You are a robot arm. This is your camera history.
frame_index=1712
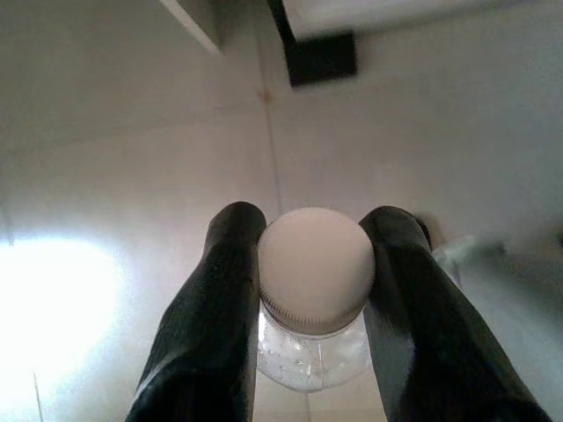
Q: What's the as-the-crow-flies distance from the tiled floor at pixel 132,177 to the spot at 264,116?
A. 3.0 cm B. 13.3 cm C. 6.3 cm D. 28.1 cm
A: D.
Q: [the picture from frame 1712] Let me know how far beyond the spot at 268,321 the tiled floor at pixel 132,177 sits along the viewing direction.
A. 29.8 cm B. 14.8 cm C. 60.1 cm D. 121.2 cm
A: C.
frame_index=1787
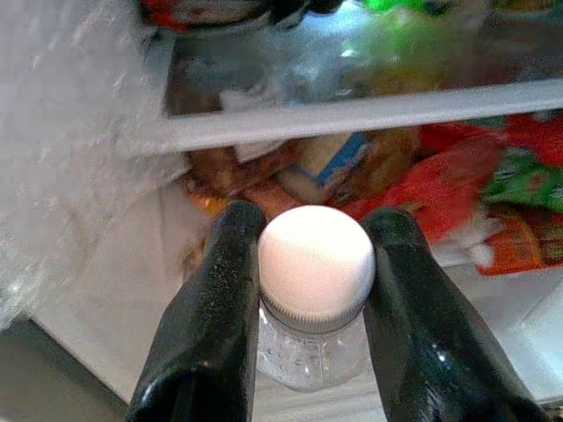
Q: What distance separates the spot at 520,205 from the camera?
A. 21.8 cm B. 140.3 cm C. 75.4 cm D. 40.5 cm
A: D.
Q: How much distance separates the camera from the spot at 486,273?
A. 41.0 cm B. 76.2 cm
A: A.
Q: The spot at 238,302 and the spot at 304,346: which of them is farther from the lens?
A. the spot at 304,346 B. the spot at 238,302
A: A.
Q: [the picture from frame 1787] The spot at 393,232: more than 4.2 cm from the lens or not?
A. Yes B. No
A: A.
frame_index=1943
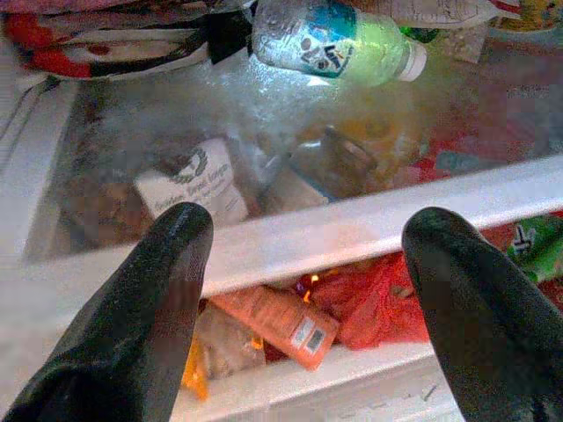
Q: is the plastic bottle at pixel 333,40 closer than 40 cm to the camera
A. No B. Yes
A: B.
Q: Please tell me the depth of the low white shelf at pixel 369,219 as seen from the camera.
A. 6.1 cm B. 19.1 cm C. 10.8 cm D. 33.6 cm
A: B.
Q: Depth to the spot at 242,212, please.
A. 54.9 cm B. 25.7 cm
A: B.
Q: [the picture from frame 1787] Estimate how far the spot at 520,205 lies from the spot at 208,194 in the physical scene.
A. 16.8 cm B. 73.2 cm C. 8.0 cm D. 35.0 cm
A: D.
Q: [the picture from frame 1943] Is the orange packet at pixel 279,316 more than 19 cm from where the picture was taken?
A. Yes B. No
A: A.
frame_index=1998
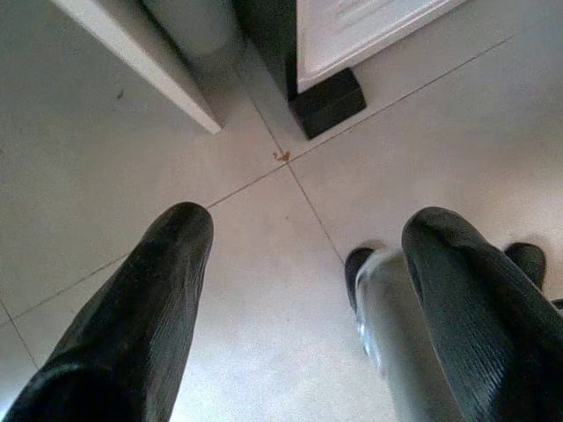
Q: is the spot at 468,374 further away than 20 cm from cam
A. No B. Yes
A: A.
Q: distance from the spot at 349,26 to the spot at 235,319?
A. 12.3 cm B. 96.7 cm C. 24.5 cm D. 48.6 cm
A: D.
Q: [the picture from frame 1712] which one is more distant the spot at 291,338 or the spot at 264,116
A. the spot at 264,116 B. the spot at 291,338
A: A.
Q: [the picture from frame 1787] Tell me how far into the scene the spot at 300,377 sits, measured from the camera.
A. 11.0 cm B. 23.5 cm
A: A.
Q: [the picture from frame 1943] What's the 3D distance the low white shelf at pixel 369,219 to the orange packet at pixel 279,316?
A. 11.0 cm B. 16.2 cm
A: B.
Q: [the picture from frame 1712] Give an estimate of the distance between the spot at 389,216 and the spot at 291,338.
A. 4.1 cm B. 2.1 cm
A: A.
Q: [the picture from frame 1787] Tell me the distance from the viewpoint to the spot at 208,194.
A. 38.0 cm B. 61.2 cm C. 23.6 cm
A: A.
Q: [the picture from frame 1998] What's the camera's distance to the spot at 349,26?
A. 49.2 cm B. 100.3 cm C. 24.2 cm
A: A.
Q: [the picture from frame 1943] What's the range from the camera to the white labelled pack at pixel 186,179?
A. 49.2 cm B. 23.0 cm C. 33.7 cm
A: B.
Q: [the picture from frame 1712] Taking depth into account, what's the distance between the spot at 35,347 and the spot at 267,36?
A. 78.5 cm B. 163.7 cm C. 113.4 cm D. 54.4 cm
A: A.
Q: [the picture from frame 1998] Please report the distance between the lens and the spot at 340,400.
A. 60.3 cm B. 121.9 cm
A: A.
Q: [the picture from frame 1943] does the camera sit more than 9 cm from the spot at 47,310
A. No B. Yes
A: B.
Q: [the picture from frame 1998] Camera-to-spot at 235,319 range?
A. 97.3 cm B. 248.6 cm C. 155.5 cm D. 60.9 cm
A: D.
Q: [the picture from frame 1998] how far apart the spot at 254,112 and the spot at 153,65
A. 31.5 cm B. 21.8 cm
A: A.
